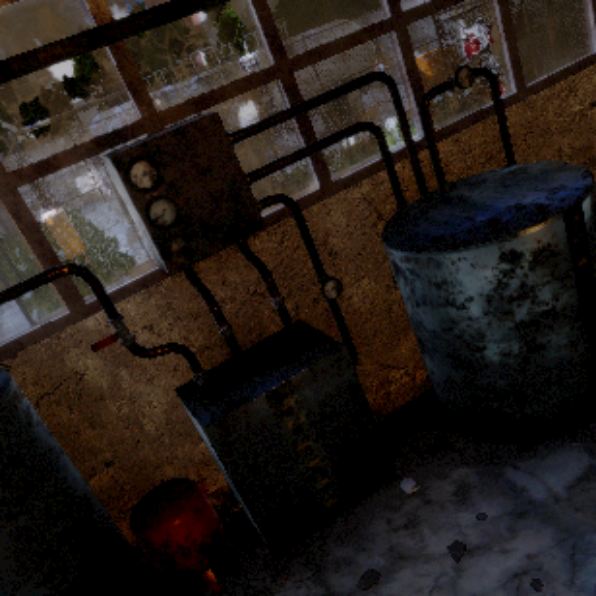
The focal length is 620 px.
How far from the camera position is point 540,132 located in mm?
7145

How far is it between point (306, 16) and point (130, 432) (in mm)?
37140

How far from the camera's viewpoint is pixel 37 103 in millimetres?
36679

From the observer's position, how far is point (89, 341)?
561cm

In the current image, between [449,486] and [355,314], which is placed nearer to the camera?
[449,486]

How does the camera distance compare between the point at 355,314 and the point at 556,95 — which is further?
the point at 556,95

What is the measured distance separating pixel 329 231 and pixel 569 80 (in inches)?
138

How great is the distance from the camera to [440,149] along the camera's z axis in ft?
21.8

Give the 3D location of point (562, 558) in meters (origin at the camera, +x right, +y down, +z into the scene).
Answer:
(2.05, 2.03, 4.50)

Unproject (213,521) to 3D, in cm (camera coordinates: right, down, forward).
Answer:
(-75, 207, 560)

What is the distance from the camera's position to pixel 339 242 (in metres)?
6.40

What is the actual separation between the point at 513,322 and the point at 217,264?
2754mm

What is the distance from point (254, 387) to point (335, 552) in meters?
1.70

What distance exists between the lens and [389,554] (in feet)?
17.1

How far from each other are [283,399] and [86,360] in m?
1.79

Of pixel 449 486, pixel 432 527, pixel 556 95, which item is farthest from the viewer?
pixel 556 95

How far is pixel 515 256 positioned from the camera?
4.97 m

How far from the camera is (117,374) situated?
5.76 m

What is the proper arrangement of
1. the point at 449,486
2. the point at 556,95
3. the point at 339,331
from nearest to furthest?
the point at 449,486, the point at 339,331, the point at 556,95

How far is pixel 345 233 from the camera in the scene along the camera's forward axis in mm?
6398

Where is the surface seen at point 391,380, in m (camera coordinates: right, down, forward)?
(1.10, 0.97, 7.01)

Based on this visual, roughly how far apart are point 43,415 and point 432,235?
3.79m
